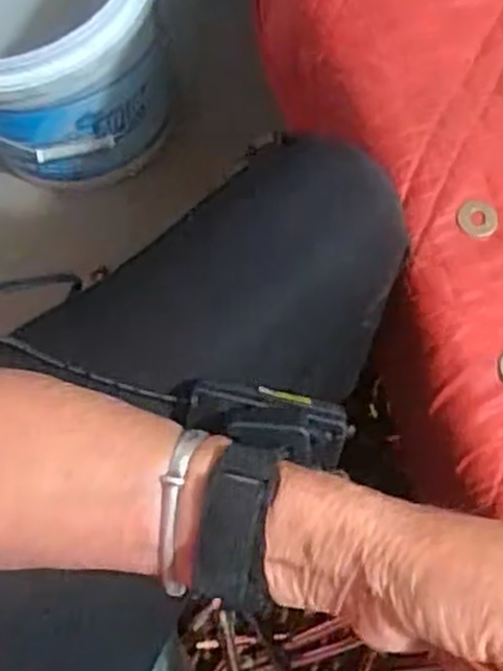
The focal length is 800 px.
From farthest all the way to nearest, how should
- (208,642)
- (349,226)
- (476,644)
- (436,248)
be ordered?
(208,642) → (436,248) → (349,226) → (476,644)

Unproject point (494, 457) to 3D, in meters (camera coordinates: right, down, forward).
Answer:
(0.117, 0.058, 0.389)

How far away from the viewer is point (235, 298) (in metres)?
0.39

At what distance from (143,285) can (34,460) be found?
10.3 cm

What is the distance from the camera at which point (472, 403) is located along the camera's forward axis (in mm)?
397

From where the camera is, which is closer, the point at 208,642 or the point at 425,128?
the point at 425,128

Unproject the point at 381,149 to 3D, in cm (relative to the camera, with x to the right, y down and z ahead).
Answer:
(7.4, -10.5, 44.3)

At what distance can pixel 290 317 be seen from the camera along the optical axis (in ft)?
1.28

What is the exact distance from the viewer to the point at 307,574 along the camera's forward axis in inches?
12.53

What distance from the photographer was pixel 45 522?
13.08 inches

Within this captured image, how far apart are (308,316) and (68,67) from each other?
0.42 meters

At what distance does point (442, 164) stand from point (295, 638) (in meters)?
0.35

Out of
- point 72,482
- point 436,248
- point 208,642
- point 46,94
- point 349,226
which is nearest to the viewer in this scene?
point 72,482

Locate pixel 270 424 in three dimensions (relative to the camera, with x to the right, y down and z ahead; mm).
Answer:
(9, 37, 346)

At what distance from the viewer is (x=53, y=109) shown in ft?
2.48

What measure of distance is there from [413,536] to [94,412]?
13.8 centimetres

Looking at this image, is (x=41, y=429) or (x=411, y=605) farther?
(x=41, y=429)

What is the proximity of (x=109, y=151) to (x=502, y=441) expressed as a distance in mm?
579

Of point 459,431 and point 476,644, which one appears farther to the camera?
point 459,431

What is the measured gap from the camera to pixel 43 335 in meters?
0.40

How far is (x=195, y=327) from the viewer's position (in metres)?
0.40

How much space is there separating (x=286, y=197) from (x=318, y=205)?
0.02m

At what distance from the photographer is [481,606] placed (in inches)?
10.84
